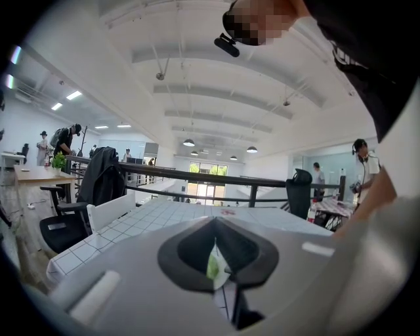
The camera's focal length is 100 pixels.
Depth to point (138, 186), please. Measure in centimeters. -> approximately 312.7 cm
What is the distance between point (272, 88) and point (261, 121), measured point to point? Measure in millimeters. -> approximately 1763 mm
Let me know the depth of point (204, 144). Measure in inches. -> approximately 236.2 in
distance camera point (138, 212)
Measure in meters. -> approximately 0.477 m
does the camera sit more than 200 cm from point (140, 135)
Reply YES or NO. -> YES
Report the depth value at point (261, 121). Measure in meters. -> approximately 3.862 m
